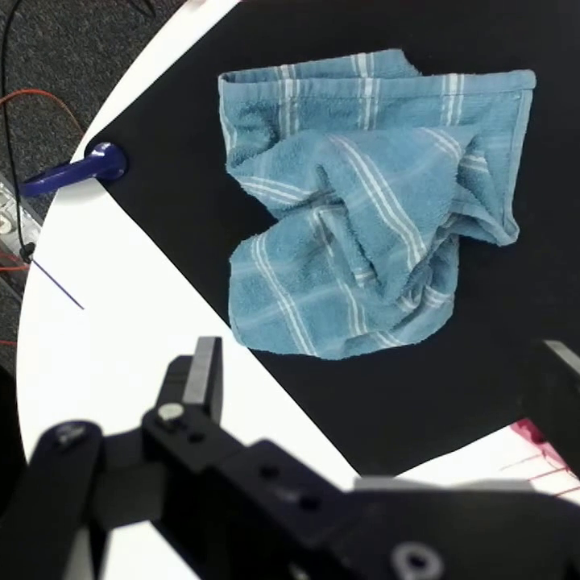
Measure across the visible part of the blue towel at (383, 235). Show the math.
True span ≈ 23.7 cm
Endpoints: (375, 52), (388, 348)
Apparent span = sqrt((388 - 375)^2 + (348 - 52)^2) = 296 px
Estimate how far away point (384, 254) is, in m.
0.386
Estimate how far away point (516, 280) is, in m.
0.456
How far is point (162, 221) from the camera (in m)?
0.473
